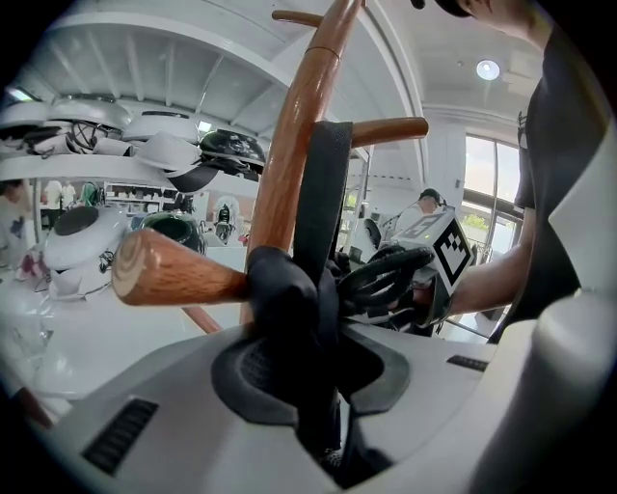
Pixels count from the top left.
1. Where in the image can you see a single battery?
I can't tell, because I don't see any single battery.
